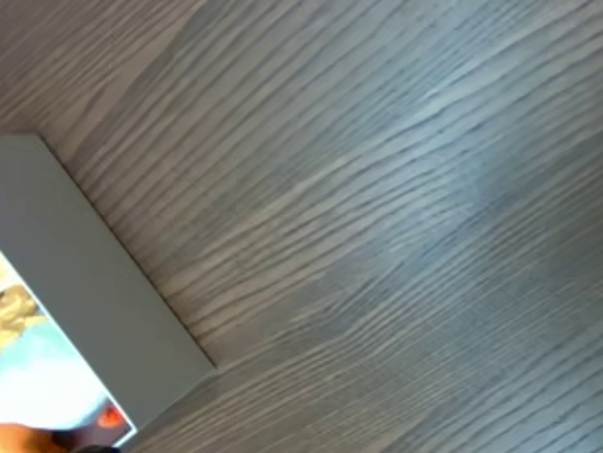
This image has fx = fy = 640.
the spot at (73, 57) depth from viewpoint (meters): 0.43
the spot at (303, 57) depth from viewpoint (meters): 0.38
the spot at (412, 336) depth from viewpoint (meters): 0.39
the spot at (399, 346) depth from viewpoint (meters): 0.39
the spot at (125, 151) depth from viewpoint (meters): 0.43
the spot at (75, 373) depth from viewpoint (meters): 0.38
